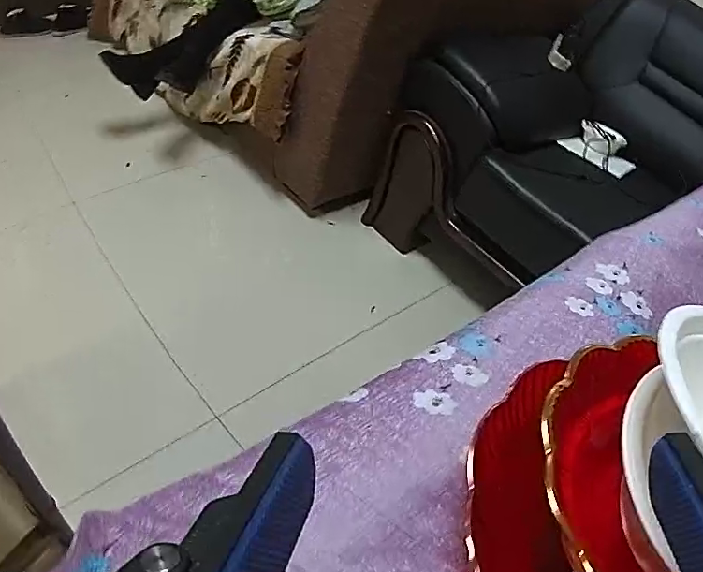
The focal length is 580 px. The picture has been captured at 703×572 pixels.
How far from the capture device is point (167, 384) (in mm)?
1142

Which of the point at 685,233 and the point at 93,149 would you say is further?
the point at 93,149

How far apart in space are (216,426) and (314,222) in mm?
677

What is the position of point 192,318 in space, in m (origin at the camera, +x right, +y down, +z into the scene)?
(-0.365, 0.072, 1.274)

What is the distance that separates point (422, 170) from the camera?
142.9 centimetres

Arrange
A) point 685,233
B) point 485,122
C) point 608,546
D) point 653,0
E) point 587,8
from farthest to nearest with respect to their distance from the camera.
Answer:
point 587,8
point 653,0
point 485,122
point 685,233
point 608,546

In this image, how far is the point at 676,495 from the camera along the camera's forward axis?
0.284 feet

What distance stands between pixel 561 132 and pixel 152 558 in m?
1.464

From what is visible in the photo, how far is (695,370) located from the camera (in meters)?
0.195

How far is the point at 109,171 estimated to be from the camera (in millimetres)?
1570

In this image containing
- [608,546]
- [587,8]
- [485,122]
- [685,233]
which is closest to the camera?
[608,546]

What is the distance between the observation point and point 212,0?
1.582 metres

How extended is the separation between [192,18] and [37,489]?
1.463 metres

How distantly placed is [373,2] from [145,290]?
2.693 feet

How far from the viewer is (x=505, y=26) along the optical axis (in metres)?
1.423

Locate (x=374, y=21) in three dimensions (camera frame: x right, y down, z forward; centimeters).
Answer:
(3.0, -58.0, 117.6)

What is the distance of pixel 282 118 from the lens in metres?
1.467

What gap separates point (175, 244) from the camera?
142.2cm

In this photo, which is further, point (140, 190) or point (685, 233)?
point (140, 190)

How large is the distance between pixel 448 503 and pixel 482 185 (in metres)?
1.104

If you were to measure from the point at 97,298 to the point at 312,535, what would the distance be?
118.7cm

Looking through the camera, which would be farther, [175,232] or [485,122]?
[175,232]

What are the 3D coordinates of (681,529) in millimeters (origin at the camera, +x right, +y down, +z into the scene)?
(56, 44, 82)
